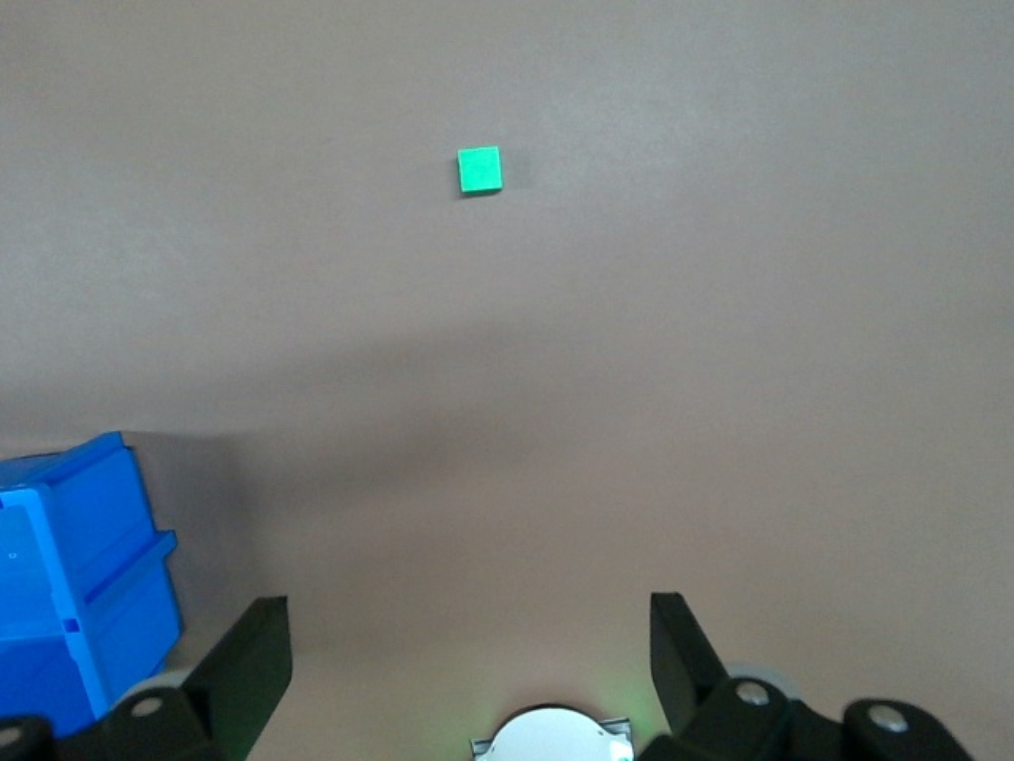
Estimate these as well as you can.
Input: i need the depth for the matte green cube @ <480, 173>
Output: Approx. 21.1 in
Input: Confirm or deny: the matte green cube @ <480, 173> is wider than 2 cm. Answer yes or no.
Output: Yes
